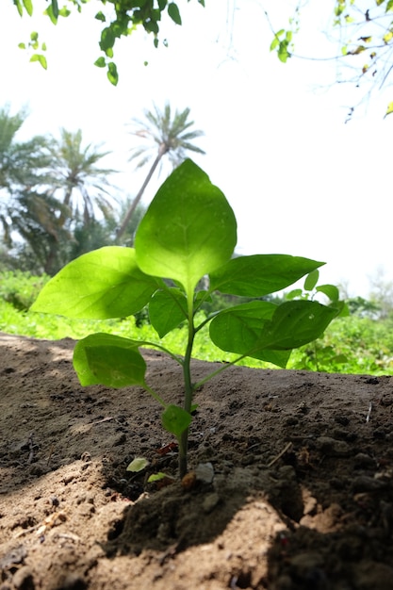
Measured from the camera, the large green leaf at [186, 228] is 31.0 centimeters away.
The large green leaf at [186, 228] and the green stem at [187, 387] sit about 10.2 centimeters from each other.
Measured from the camera, the green stem at [187, 387] is 33.8 centimeters away.
Measured point to point, point [70, 284] and point [276, 492] are 17.8 centimeters apart.
From the lens, point [164, 214] is about 30.7 centimeters away.
A string stretched from point [164, 214] to point [154, 238] would measure 1.5 centimeters.
